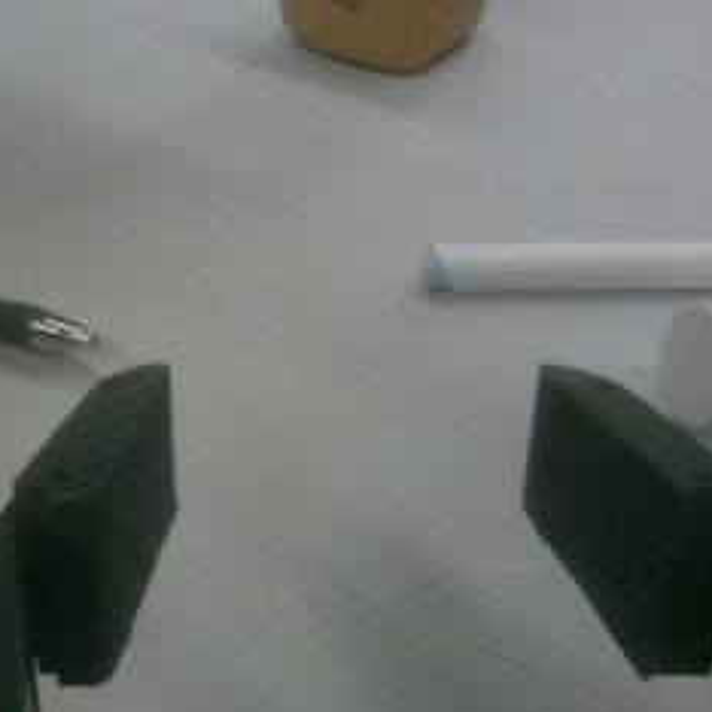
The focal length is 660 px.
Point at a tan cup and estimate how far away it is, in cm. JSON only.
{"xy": [381, 34], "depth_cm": 25.2}
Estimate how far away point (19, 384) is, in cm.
17.0
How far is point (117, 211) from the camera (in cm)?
21.7
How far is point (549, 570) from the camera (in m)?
0.129
